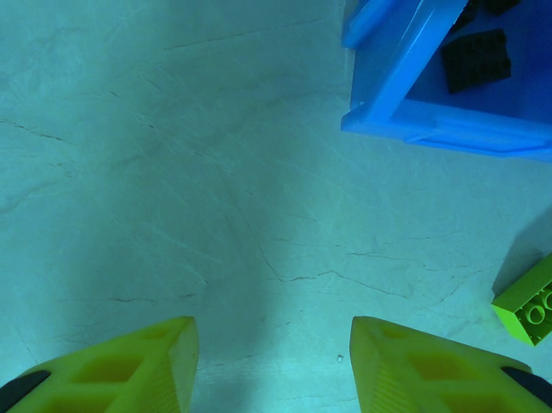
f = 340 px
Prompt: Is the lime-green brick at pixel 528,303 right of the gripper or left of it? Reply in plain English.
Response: Confirmed: right.

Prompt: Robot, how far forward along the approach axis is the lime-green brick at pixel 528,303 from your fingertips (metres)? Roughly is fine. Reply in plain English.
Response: The lime-green brick at pixel 528,303 is 0.11 meters ahead.

